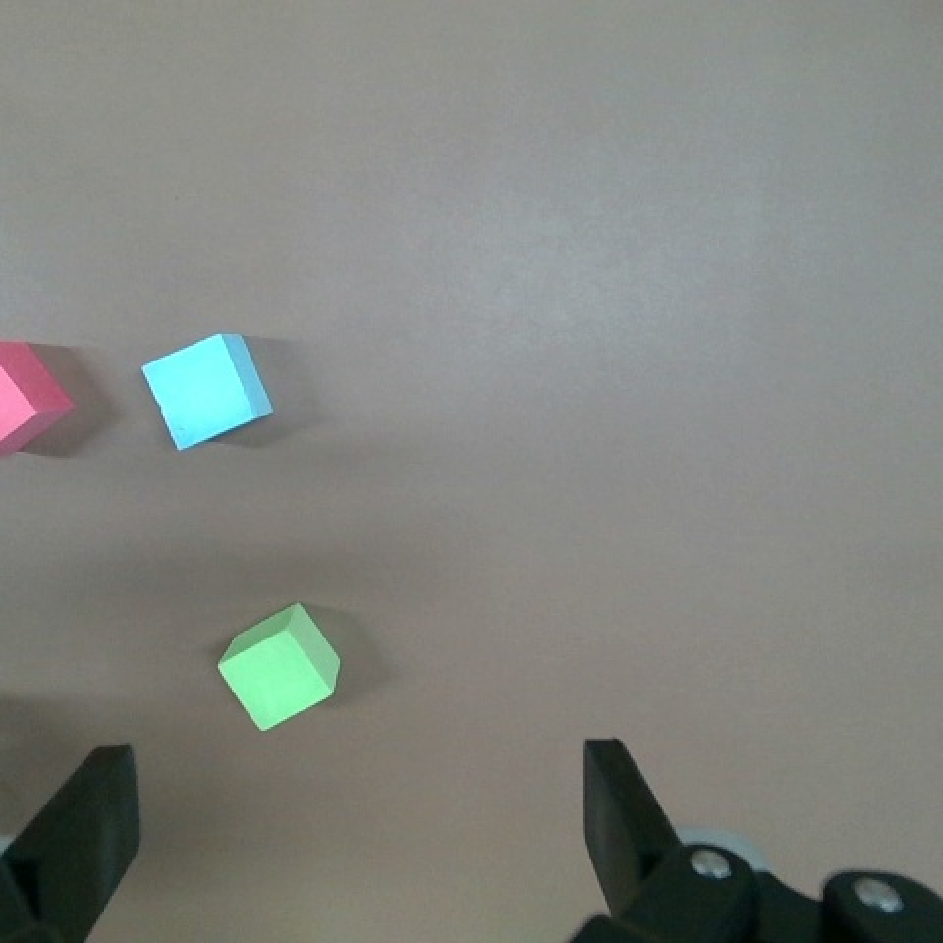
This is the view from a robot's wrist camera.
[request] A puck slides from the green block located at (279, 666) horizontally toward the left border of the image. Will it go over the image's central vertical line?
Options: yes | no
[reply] no
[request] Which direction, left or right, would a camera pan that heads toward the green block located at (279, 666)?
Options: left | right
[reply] left
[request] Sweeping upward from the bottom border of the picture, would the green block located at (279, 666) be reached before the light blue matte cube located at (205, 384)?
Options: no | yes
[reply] yes
